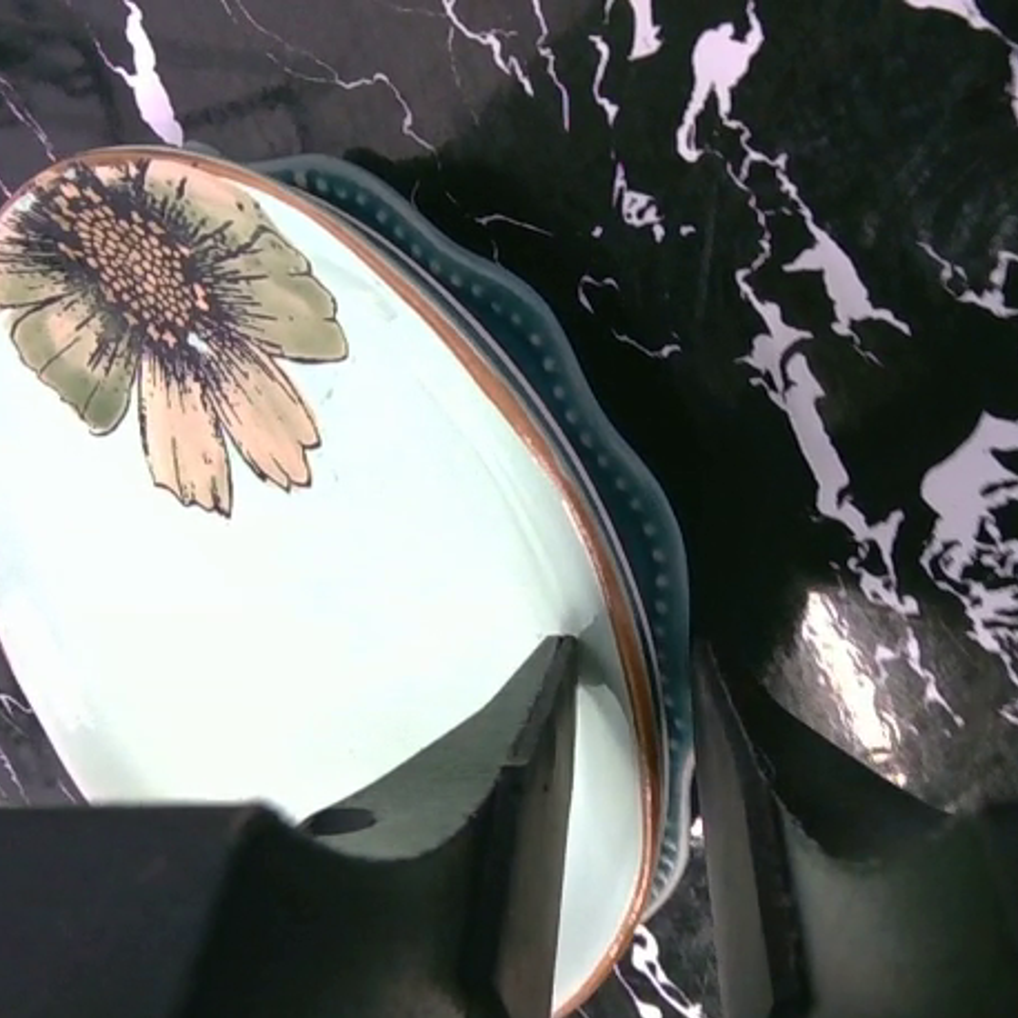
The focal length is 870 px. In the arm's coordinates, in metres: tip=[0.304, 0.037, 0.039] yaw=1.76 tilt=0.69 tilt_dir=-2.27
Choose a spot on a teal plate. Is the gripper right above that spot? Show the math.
Teal plate: pixel (472, 290)
Spot straight below the gripper: (631, 656)
Error right in the picture ≈ -0.030 m
Error up in the picture ≈ 0.060 m
Picture right, in the arm's axes = (cos(yaw), sin(yaw)) = (cos(1.76), sin(1.76)) = (-0.188, 0.982)
Picture up, in the arm's axes = (-sin(yaw), cos(yaw)) = (-0.982, -0.188)
Move = error right * picture right + error up * picture up = -0.030 * (-0.188, 0.982) + 0.060 * (-0.982, -0.188) = (-0.053, -0.041) m
Target = tip + move = (0.304, 0.037) + (-0.053, -0.041) = (0.251, -0.004) m
Distance to move = sqrt((-0.053)^2 + (-0.041)^2) = 0.067 m
Lined up (within 0.02 m)? 0.067 >= 0.02, so no
